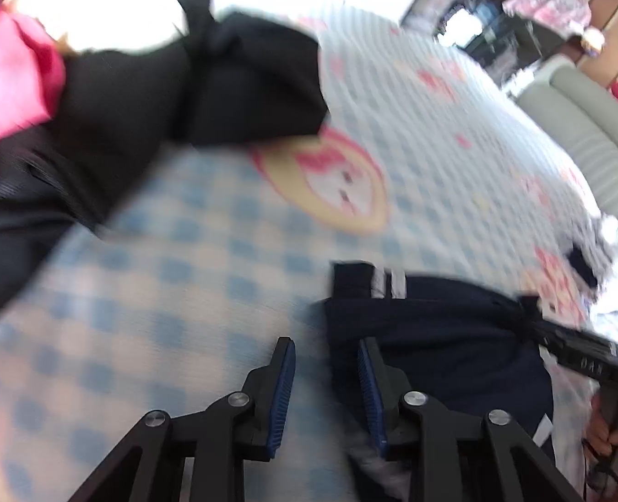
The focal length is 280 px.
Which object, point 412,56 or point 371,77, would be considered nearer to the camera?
point 371,77

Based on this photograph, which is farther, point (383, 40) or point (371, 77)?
point (383, 40)

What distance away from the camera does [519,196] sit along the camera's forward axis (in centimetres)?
37.5

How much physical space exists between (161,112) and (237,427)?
156mm

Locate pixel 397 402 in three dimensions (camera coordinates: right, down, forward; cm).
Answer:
(2.6, 4.5, 7.2)

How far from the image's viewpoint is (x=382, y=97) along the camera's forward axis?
352 millimetres

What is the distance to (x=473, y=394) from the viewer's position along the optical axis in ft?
0.393

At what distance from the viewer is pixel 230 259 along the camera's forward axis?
0.131m

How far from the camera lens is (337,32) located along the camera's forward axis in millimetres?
514

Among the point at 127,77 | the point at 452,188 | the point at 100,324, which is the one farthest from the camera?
the point at 452,188

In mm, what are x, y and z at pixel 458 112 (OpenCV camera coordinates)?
(323, -316, 509)

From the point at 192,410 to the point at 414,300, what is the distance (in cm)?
11.5

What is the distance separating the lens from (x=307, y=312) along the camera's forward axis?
129 mm

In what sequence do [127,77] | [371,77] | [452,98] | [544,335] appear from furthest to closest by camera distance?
[452,98]
[371,77]
[544,335]
[127,77]

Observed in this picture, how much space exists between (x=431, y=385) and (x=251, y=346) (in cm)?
8.7

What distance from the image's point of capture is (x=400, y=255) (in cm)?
17.6

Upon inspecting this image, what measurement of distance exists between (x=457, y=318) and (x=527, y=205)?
1.265ft

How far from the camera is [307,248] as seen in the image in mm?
153

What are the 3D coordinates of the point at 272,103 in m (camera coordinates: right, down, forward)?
(-0.025, -0.097, 0.166)

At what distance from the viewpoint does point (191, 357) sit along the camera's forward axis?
0.095 meters

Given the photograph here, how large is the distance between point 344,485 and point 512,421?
0.070 metres

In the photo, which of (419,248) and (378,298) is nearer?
(378,298)

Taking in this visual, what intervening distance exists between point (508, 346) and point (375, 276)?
108 mm
